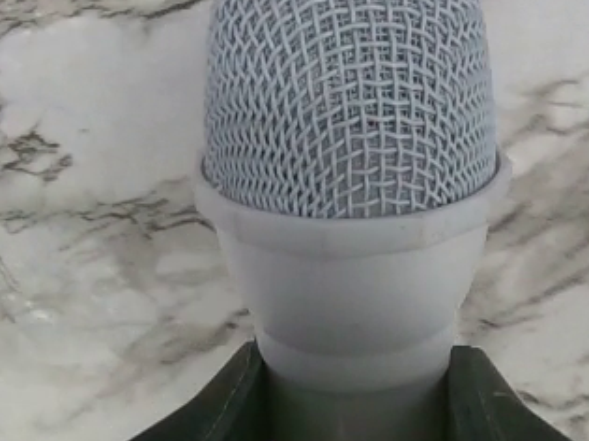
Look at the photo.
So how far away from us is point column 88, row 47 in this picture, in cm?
17.0 centimetres
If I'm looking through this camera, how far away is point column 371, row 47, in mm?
96 millimetres
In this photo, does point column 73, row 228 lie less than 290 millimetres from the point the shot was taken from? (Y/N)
Y
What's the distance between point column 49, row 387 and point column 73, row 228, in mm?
44 millimetres
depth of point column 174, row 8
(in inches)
6.7 inches
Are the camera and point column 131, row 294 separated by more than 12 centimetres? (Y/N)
Y
